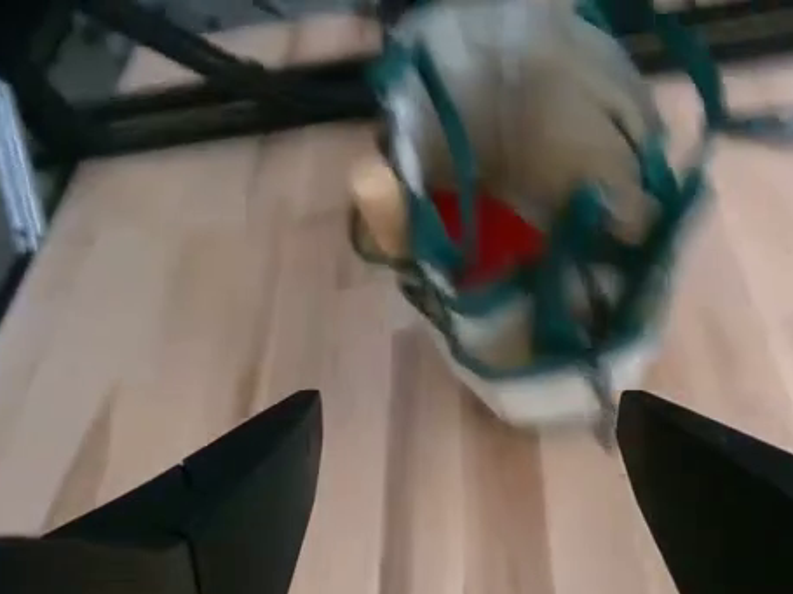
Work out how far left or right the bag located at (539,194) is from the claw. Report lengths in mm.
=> right: 60mm
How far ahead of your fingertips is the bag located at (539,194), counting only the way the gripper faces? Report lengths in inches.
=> 10.4in
